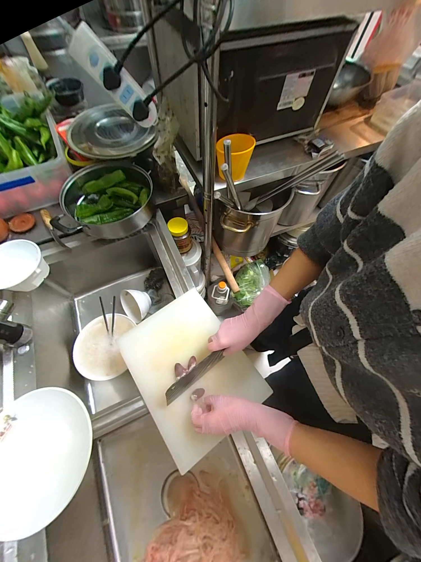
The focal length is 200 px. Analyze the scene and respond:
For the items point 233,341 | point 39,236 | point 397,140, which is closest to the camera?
point 397,140

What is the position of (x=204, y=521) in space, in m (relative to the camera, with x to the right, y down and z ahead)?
(-0.017, 0.693, 0.584)

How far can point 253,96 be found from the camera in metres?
0.60

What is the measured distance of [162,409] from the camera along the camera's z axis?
1.618ft

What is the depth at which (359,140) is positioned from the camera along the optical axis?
0.86m

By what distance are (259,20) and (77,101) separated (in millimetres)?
1241

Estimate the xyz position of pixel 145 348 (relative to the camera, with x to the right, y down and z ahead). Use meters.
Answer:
(-0.170, 0.174, 0.528)

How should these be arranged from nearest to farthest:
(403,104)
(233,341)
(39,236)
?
(233,341), (39,236), (403,104)

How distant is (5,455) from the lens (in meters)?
0.43

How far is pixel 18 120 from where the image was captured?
0.77 meters

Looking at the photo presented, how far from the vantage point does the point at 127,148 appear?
0.81 metres

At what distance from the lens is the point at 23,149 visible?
78.6 cm

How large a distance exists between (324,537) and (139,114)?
1.43 metres

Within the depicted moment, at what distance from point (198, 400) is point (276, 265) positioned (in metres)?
1.15

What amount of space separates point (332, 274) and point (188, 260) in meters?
0.65

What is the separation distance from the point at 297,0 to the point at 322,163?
0.40 m

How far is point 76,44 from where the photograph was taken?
1.210 feet

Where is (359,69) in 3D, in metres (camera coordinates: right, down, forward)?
(0.659, -0.935, 0.898)

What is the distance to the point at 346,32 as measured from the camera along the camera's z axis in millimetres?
583

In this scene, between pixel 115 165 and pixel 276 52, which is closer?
pixel 276 52

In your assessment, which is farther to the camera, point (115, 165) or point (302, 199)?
point (302, 199)

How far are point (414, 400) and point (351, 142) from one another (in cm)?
104.7

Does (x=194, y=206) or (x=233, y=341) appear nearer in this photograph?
(x=233, y=341)
